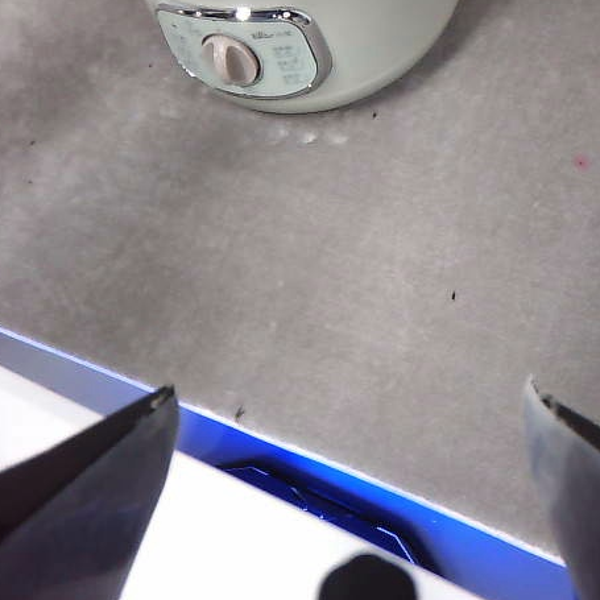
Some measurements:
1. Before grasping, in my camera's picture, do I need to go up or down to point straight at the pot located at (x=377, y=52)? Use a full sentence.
In the camera picture, the jaws need to travel toward the pot located at (x=377, y=52) by going up.
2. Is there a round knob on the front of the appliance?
Yes, there is a round knob on its control panel.
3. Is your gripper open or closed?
It is open.
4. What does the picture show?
A pale green kitchen appliance with a control panel sits on a grey surface, with a blue-edged white area and your two gripper fingers in the foreground.
